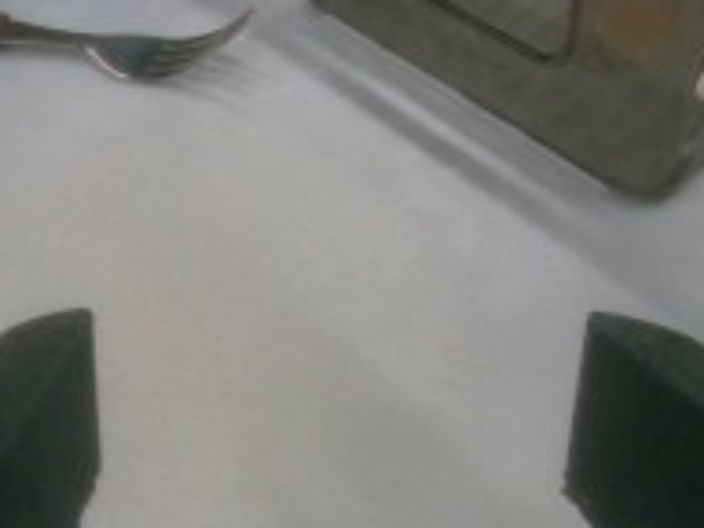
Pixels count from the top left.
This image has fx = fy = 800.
point (592, 474) observed depth ... 9.9 cm
proximity winner point (537, 441) vs point (225, 67) ... point (537, 441)
proximity winner point (64, 291) vs point (295, 500) ... point (295, 500)
distance from camera to point (537, 302) ... 21.5 cm
point (170, 357) z distance from camera ... 21.1 cm
